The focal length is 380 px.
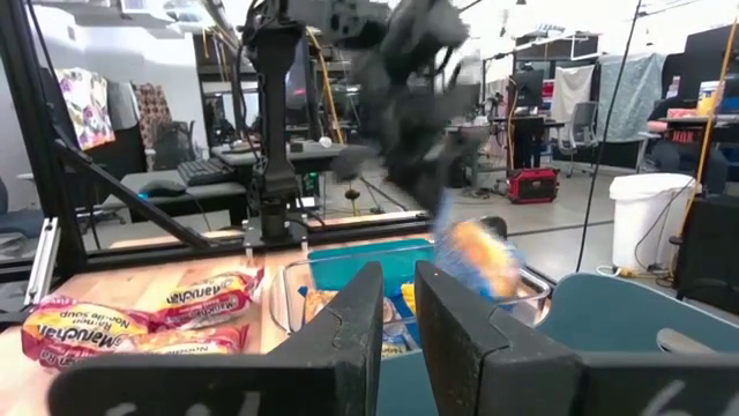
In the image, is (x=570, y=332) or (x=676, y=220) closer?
(x=570, y=332)

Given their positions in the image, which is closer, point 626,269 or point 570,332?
point 570,332

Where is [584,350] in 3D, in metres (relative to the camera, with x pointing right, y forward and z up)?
(0.182, 0.309, -0.117)

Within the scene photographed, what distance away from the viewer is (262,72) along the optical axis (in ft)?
2.027

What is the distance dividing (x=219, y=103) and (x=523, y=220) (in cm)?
338.6

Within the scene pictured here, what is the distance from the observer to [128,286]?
624 millimetres

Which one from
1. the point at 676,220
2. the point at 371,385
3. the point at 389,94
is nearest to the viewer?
the point at 371,385

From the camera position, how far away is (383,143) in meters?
0.395

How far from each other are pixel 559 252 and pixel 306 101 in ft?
7.037

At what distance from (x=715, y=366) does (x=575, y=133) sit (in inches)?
175.43

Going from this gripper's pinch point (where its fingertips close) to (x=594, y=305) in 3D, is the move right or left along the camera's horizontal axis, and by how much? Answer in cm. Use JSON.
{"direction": "right", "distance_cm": 17.8}

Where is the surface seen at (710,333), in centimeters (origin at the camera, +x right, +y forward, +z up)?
(22.6, 24.4, -8.1)

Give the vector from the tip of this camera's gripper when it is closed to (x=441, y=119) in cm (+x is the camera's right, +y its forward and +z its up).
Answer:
(6.1, 24.9, 10.5)

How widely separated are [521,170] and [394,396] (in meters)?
3.843

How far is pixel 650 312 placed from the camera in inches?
10.91

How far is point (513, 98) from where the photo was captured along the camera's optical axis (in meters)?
4.028

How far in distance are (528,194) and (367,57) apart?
3748 mm

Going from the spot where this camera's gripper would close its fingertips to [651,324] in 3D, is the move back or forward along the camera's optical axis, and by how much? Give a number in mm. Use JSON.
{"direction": "forward", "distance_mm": 167}

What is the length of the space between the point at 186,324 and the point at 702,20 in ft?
15.958

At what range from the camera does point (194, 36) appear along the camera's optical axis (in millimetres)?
4088

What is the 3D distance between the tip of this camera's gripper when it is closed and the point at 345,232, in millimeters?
685

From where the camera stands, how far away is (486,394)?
58 mm

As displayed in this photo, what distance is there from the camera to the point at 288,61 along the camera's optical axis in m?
0.634

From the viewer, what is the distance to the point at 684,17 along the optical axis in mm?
3570

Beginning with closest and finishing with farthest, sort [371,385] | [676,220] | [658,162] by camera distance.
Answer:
[371,385] < [676,220] < [658,162]

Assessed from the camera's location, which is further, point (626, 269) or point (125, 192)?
point (626, 269)

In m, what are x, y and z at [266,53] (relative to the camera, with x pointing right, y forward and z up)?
(-0.164, 0.606, 0.254)
